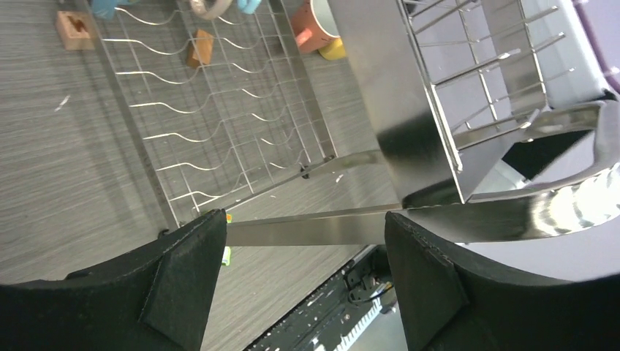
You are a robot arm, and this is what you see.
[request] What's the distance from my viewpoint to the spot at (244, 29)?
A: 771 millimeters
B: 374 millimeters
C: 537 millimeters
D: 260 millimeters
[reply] C: 537 millimeters
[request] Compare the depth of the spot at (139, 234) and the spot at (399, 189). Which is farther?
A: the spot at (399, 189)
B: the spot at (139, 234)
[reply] B: the spot at (139, 234)
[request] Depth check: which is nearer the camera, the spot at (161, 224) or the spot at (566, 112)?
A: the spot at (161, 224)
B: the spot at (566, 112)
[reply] B: the spot at (566, 112)
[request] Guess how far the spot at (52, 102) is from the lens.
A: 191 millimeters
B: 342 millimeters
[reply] B: 342 millimeters
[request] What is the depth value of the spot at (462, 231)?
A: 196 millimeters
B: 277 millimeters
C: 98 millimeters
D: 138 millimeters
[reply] D: 138 millimeters
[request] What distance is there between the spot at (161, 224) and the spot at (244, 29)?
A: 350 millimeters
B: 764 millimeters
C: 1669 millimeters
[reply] A: 350 millimeters
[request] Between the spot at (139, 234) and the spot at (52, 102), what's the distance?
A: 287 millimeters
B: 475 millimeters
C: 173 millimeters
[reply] C: 173 millimeters
